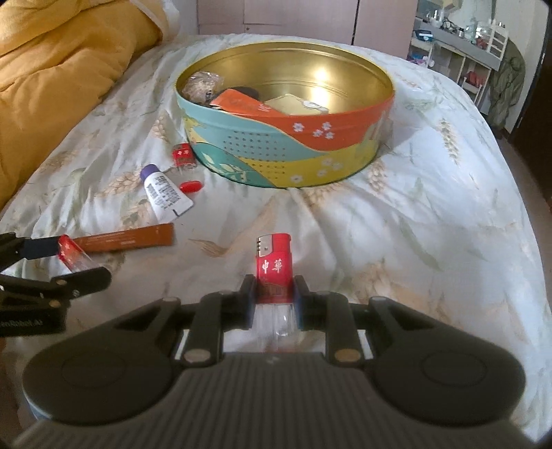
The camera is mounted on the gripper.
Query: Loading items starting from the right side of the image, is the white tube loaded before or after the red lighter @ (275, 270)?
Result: after
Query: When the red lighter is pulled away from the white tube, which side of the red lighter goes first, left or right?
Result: right
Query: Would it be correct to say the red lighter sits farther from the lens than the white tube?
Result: no
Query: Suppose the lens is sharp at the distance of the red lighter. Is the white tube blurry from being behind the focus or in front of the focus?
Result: behind the focus
